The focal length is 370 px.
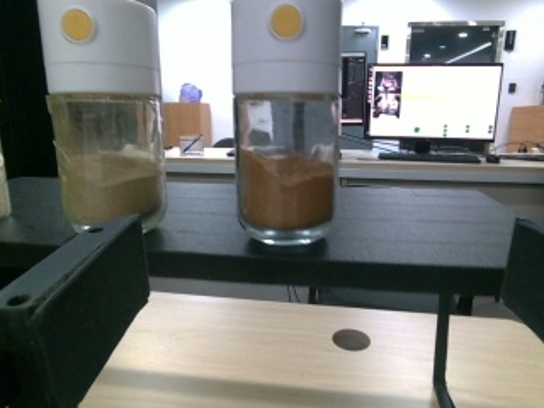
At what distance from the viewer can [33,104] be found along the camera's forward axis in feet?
4.593

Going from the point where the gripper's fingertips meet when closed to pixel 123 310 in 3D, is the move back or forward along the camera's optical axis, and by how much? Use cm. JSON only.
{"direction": "back", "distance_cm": 2.7}

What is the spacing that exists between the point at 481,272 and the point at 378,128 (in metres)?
1.673

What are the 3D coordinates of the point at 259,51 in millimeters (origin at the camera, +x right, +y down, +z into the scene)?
(-6, -73, 176)

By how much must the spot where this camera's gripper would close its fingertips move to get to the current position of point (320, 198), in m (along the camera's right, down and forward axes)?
(0.012, -0.009, 0.084)

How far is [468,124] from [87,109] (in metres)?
1.794

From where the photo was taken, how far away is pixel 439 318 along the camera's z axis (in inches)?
14.89

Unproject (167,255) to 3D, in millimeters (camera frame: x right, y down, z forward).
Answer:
(-55, 28, 199)

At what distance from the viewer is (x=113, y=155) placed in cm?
20.2

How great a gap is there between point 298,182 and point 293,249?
0.037 meters

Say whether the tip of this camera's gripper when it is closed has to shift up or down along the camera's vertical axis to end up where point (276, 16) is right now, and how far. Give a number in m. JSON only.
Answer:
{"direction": "up", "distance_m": 0.093}

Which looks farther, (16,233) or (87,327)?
(16,233)

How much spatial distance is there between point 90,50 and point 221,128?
15.544ft

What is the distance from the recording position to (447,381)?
40.2cm

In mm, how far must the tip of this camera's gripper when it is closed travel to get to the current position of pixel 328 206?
93

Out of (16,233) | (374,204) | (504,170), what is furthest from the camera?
(504,170)

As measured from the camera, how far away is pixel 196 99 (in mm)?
4639

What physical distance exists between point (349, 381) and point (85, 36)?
39.9cm

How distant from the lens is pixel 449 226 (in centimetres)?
23.4

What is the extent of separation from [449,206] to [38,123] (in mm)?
1546

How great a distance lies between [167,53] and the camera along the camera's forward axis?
4.728m

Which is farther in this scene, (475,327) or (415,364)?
(475,327)

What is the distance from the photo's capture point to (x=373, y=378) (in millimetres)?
411

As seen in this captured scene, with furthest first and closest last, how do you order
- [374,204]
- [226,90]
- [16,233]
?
[226,90] → [374,204] → [16,233]

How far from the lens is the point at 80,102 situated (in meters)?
0.193

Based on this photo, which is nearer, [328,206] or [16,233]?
[328,206]

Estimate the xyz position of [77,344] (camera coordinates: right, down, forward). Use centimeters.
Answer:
(-3.5, 2.5, 6.8)
